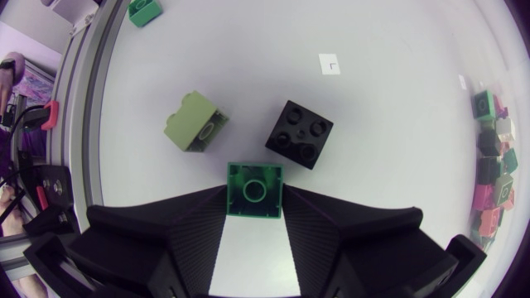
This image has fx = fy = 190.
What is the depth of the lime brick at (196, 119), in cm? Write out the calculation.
Real size ≈ 3.1 cm
Opposite edges: (176, 145), (211, 102)
Apparent size = √((211 - 176)² + (145 - 102)²) = 55 px
Distance from the camera = focal length × real size / apparent size = 190 × 3.1 / 55 = 10.7 cm
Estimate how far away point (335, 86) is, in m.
0.13
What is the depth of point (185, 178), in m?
0.13
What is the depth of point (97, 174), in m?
0.14
